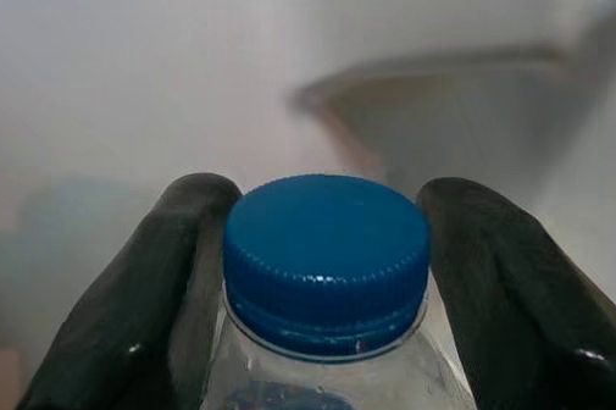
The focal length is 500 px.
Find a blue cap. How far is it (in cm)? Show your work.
Position in the image: (327, 250)
Endpoints: (225, 266), (427, 266)
Apparent span = 427 - 225 = 202 px
Physical span: about 2.9 cm
Distance = focal length * physical span / apparent span = 500 * 2.9 / 202 = 7.2 cm
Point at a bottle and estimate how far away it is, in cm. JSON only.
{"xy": [325, 356], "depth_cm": 6.8}
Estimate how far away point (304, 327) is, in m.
0.07
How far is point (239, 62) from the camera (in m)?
0.15
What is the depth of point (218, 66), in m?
0.15
